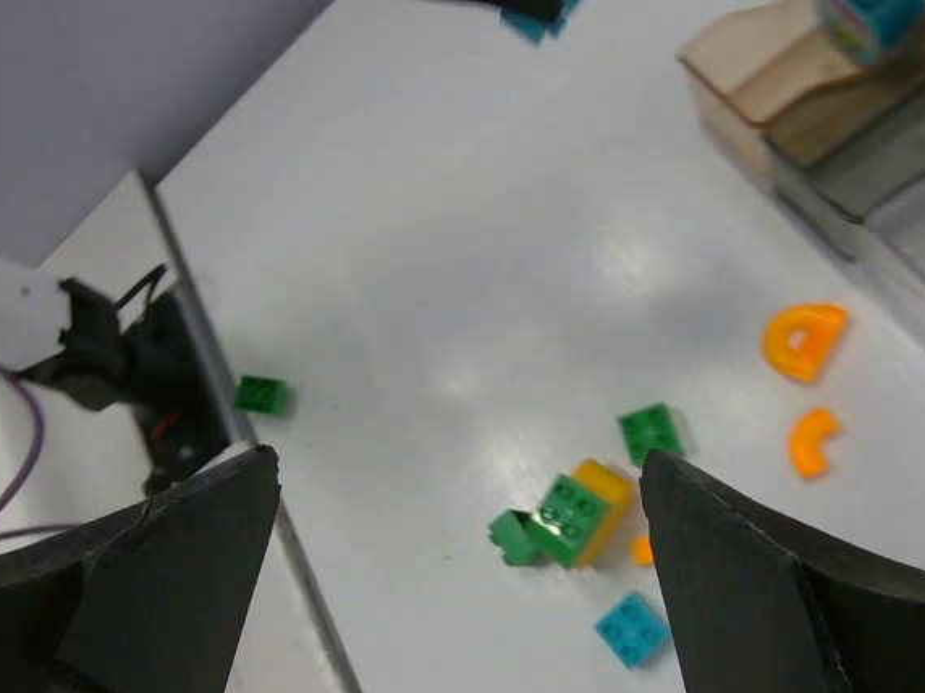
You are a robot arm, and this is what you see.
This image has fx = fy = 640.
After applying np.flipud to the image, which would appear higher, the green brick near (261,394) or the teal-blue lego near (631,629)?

the teal-blue lego

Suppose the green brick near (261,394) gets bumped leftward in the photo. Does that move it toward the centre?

no

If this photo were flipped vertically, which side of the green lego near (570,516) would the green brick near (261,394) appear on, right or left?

left

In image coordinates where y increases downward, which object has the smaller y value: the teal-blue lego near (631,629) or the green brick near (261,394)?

the green brick

